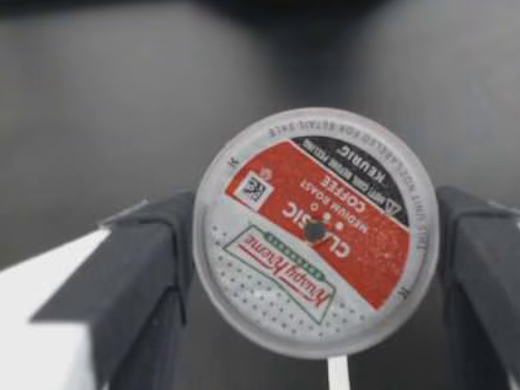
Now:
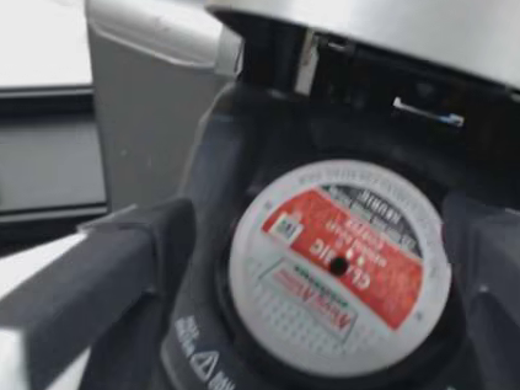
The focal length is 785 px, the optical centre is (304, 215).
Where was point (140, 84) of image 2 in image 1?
out of view
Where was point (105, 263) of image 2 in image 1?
on the gripper
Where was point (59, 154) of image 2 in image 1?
out of view
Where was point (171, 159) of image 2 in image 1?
out of view
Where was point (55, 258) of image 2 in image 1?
on the gripper
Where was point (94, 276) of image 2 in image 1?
on the gripper
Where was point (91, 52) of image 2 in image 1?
out of view
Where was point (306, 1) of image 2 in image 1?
out of view
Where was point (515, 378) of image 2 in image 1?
on the gripper
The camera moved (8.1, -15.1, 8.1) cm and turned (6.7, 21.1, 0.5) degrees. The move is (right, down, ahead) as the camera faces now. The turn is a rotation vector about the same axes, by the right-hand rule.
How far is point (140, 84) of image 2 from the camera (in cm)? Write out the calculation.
In image 1: out of view, so can't triangulate
Estimated depth ≈ 26.1 cm
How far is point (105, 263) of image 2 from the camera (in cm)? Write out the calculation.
In image 1: it moves with the camera, so can't triangulate
Estimated depth ≈ 8.9 cm
